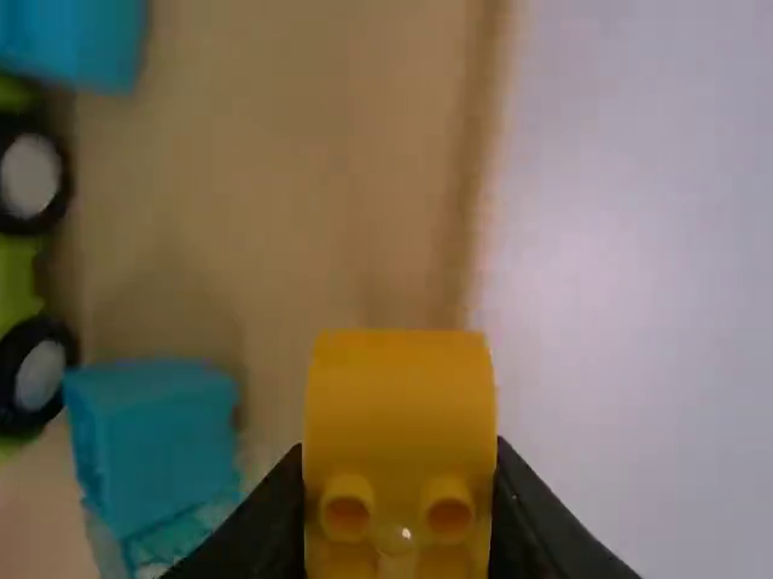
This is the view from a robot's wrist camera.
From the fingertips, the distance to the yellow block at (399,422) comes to 0.024 metres.
